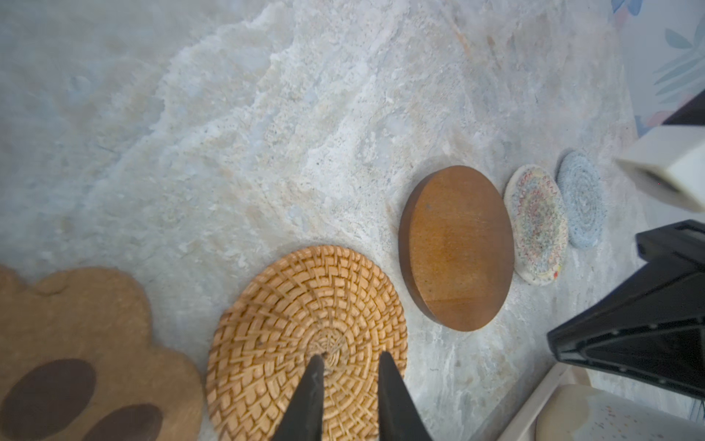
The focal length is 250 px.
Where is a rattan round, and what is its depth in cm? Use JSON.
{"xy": [305, 324], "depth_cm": 12.2}
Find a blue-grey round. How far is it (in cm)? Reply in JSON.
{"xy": [581, 199], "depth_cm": 27.5}
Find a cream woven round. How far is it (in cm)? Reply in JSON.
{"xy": [536, 225], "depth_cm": 22.8}
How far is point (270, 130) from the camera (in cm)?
12.7
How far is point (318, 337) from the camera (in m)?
0.125
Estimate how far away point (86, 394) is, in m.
0.084
